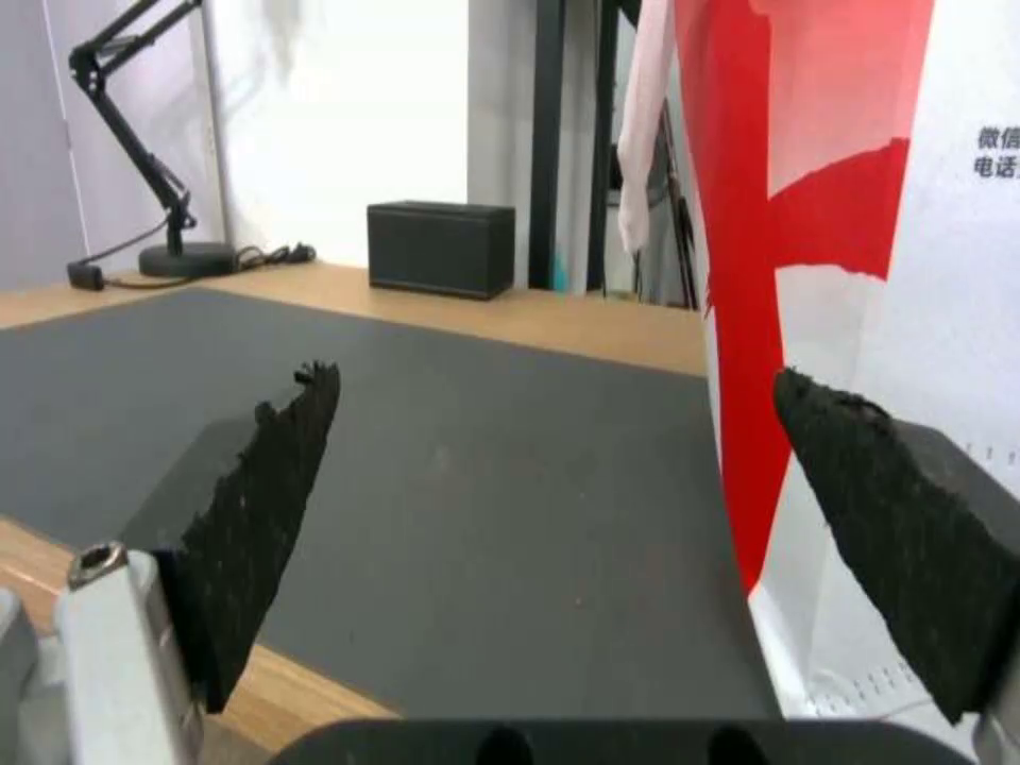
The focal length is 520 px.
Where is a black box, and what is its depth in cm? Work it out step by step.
Position in the image: (442, 249)
Edges: (368, 246), (513, 254)
Size in the image = √((513 - 368)² + (254 - 246)²) = 145 px
Real size ≈ 22.4 cm
Depth = focal length × real size / size in the image = 520 × 22.4 / 145 = 80.3 cm
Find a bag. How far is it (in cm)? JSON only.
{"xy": [851, 211], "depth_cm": 17.0}
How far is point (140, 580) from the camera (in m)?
0.069
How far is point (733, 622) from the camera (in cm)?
25.3
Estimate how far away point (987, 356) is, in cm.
15.9
